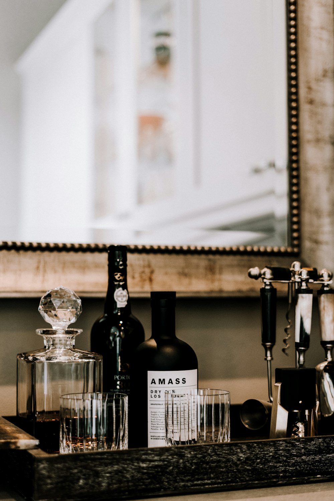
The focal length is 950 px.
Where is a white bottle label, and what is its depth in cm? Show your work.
Position in the image: (158, 398)
Edges: (148, 446), (175, 370)
Size in pixels = √((175 − 148)² + (446 − 370)²) = 81 px
Real size ≈ 11.2 cm
Distance = focal length × real size / size in pixels = 950 × 11.2 / 81 = 131.4 cm
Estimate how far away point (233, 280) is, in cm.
163.9
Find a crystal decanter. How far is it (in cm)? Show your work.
Position in the image: (54, 369)
Edges: (41, 447), (69, 289)
Size in pixels = √((69 − 41)² + (447 − 289)²) = 160 px
Real size ≈ 22.8 cm
Distance = focal length × real size / size in pixels = 950 × 22.8 / 160 = 135.4 cm
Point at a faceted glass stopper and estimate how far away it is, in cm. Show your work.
Position in the image: (60, 307)
Edges: (41, 315), (79, 298)
Size in pixels = √((79 − 41)² + (315 − 298)²) = 42 px
Real size ≈ 6.1 cm
Distance = focal length × real size / size in pixels = 950 × 6.1 / 42 = 138.0 cm
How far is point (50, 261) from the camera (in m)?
1.539
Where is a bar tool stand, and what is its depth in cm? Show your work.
Position in the image: (301, 345)
Edges: (286, 435), (295, 261)
Size in pixels = √((295 − 286)² + (435 − 261)²) = 174 px
Real size ≈ 26.2 cm
Distance = focal length × real size / size in pixels = 950 × 26.2 / 174 = 143.0 cm
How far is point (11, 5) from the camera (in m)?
1.542
